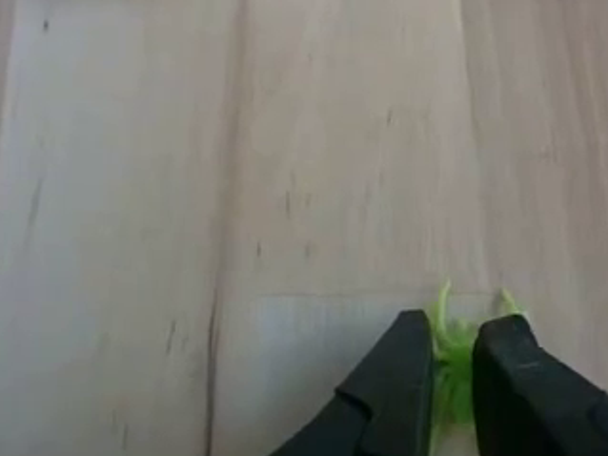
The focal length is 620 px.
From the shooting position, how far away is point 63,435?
10.7 centimetres

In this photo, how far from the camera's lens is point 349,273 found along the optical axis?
113 mm

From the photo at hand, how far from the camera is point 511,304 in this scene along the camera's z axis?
0.362 feet

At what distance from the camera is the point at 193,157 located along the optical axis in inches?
4.77

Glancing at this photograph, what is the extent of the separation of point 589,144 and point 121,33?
0.096 meters

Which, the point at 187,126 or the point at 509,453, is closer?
the point at 509,453

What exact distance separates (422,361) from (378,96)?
0.198ft

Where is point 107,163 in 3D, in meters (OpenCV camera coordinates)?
(-0.035, -0.012, 0.121)

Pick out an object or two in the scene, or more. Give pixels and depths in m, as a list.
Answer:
- yellow-green spider (458, 342): 0.109 m

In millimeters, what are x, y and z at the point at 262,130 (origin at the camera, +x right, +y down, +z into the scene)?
(-7, -19, 122)

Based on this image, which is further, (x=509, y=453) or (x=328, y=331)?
(x=328, y=331)

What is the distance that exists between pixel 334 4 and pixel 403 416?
0.092 m

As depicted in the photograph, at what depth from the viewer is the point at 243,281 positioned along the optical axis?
113mm

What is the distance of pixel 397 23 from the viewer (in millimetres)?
129

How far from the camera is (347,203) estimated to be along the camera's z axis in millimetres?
117

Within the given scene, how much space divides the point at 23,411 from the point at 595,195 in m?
0.109

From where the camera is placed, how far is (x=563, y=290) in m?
0.111
